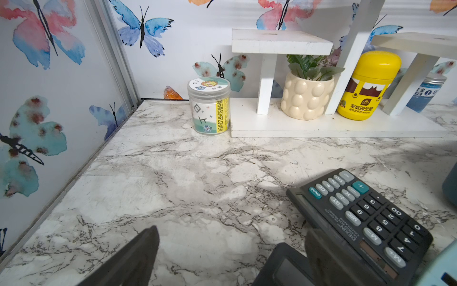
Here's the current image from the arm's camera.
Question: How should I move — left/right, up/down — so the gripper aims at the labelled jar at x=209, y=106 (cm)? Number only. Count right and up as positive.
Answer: (-3.8, 1.4)

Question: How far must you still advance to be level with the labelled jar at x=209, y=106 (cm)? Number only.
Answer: 23.1

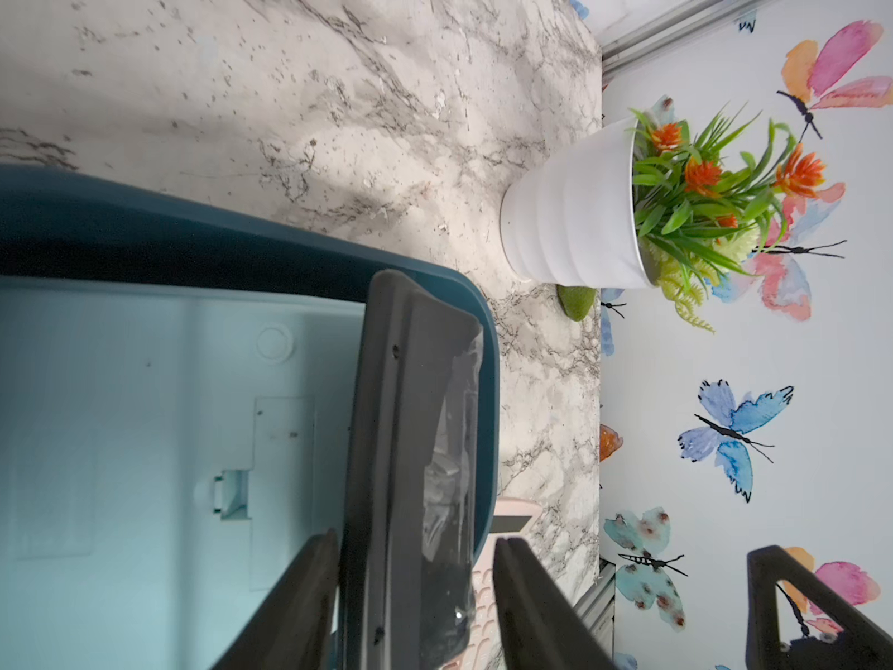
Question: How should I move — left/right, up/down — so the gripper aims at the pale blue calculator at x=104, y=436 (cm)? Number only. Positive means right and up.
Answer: (-9.2, 1.5)

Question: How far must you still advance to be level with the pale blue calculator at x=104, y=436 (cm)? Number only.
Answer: 2.5

